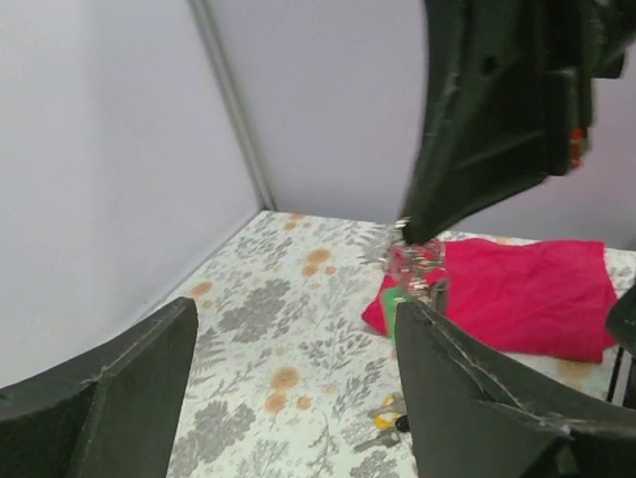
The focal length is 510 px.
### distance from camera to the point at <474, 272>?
The estimated depth of the point at <474, 272> from the camera is 73.9 cm.

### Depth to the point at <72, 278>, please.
The camera is separated from the point at <72, 278> by 80.3 cm.

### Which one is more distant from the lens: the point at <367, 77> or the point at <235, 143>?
Of the point at <367, 77> and the point at <235, 143>, the one sitting further away is the point at <235, 143>.

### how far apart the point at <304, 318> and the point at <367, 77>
In the real scene, the point at <304, 318> and the point at <367, 77> are separated by 41.1 cm, point to point.

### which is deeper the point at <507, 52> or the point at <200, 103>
In this photo, of the point at <507, 52> and the point at <200, 103>, the more distant one is the point at <200, 103>.

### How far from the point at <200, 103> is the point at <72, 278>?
The distance from the point at <72, 278> to the point at <200, 103> is 40.6 cm.

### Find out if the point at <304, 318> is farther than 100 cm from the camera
nope

